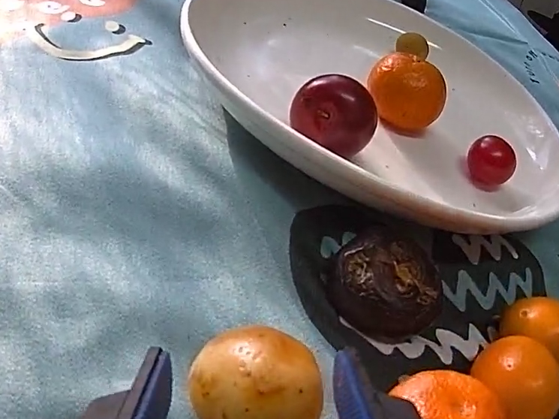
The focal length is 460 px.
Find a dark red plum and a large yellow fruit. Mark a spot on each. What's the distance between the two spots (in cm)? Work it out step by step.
Dark red plum: pixel (333, 114), depth ≈ 19.1 cm
Large yellow fruit: pixel (256, 390), depth ≈ 11.1 cm
Gap across the image ≈ 9.7 cm
Depth gap = 19.1 - 11.1 = 8.0 cm
Distance = √(gap across the image² + depth gap²) = √(9.7² + 8.0²) = 12.6 cm
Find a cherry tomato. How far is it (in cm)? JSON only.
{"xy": [491, 161], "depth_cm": 22.5}
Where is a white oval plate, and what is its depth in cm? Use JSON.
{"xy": [252, 26], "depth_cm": 28.7}
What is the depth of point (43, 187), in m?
0.169
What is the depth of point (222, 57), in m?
0.247
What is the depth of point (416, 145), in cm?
24.7
